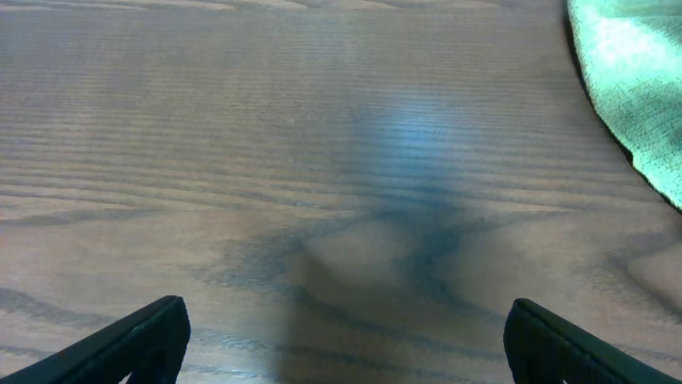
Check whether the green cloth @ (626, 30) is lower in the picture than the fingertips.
No.

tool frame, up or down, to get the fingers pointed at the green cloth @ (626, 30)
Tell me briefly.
Move up.

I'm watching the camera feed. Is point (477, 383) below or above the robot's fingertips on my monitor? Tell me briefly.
In the 2D image, point (477, 383) is below the robot's fingertips.

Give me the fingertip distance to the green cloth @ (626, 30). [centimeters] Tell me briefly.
I'd put it at 30.5 centimetres.

